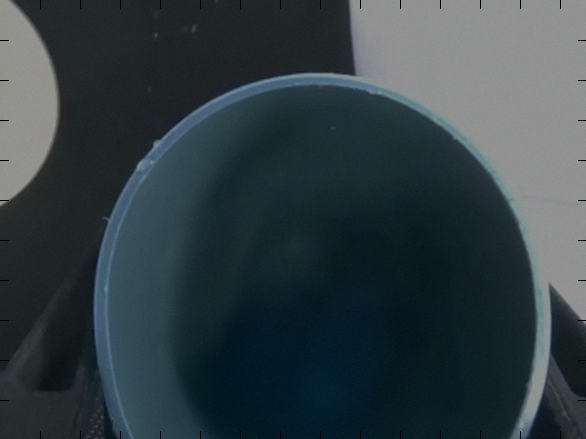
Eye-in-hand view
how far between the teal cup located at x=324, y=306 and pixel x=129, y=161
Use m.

about 0.25 m

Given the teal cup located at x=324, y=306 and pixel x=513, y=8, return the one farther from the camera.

pixel x=513, y=8

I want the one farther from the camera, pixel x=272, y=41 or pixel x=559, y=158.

pixel x=559, y=158

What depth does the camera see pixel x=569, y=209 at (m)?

about 0.50 m

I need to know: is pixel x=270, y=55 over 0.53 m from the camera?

no

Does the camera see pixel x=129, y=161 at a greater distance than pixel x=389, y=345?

yes

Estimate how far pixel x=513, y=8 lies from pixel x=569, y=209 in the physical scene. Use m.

about 0.18 m

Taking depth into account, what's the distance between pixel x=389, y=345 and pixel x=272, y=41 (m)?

about 0.34 m

